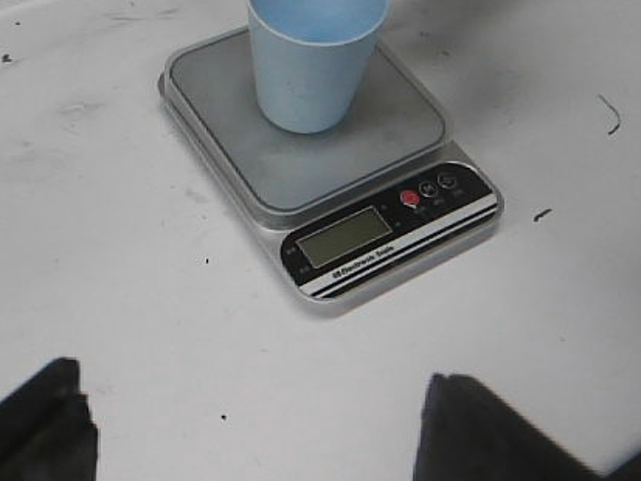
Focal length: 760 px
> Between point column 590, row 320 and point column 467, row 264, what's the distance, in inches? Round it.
3 in
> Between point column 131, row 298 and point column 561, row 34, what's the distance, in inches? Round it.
15 in
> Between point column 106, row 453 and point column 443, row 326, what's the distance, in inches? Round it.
8 in
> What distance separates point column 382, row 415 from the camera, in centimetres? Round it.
41 cm
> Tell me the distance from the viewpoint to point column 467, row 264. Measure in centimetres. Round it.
47 cm
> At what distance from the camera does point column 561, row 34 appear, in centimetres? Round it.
59 cm
